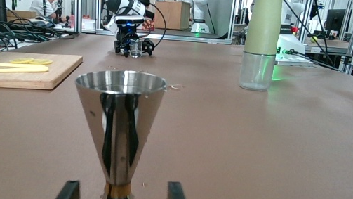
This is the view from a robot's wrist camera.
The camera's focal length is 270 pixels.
fingertip-to-jigger at 118,130 distance - 6.5 centimetres
